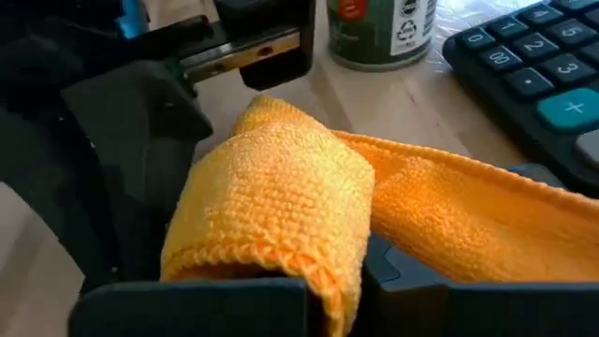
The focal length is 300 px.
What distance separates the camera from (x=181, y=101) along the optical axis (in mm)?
113

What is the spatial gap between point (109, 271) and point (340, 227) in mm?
81

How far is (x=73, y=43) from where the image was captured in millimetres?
95

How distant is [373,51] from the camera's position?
171 mm

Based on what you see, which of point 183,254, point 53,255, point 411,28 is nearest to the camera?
point 183,254

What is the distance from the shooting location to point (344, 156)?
0.085 m

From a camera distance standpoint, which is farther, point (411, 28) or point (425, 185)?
point (411, 28)

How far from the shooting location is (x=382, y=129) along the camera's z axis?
0.147 meters

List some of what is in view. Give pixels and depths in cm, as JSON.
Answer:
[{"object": "cloth", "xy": [281, 215], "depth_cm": 6.3}]

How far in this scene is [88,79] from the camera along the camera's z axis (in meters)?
0.096

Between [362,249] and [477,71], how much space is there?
0.126 meters

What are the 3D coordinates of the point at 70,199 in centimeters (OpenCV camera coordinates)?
(-7.4, 1.0, 9.8)

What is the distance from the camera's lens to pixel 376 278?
0.061 m

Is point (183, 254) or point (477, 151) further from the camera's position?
point (477, 151)

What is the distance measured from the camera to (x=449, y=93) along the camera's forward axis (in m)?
0.156

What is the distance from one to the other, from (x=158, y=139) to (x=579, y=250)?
0.140 m

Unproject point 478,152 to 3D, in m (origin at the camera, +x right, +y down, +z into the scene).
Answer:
(0.078, -0.007, 0.131)

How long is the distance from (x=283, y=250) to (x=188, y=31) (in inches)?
3.69
